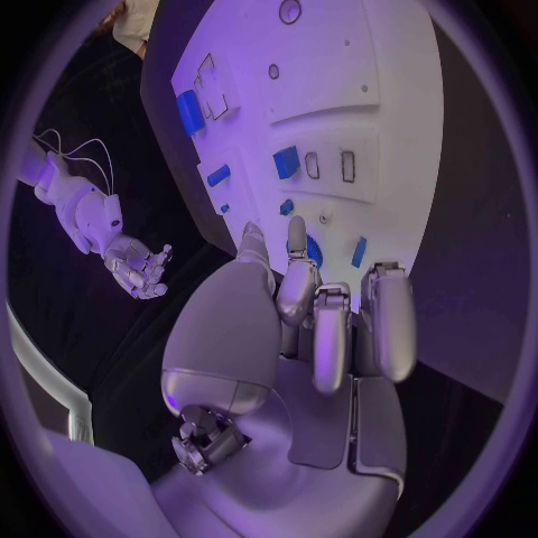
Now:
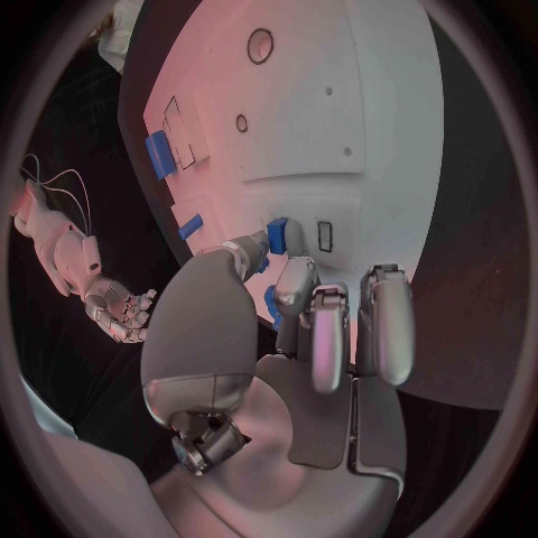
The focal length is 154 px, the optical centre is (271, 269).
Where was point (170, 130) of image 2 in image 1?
[203, 86]
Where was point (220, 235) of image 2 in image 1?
[245, 183]
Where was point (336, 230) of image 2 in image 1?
[358, 159]
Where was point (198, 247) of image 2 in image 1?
[224, 198]
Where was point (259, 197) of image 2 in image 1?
[287, 137]
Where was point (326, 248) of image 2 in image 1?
[349, 178]
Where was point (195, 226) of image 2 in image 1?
[222, 176]
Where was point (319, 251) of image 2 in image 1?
[343, 182]
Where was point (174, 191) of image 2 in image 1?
[200, 148]
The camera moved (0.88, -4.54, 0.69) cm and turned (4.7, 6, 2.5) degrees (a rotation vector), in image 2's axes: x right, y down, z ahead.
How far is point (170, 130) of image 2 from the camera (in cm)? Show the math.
Same point in image 1: (203, 86)
Lens distortion: too large to triangulate
Estimated depth ~ 13.9 cm
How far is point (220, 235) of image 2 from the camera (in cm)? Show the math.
Same point in image 1: (245, 183)
Lens distortion: too large to triangulate
Estimated depth ~ 21.9 cm
